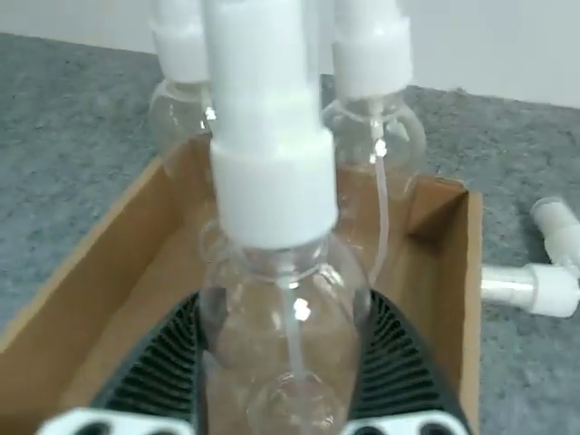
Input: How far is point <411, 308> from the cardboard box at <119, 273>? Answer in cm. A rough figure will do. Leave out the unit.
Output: 13
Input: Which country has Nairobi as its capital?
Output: Nairobi is the capital of Kenya.
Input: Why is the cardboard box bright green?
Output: The cardboard box is actually brown, not bright green.
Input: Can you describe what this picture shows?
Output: My gripper is holding a clear bottle with a white top over an open brown cardboard box, with more such bottles behind it and white and clear plastic pieces lying on the grey surface to the right.
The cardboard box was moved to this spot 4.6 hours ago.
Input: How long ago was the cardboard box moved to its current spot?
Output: The cardboard box was moved there 4.6 hours ago.
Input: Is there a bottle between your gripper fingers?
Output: Yes, there is.
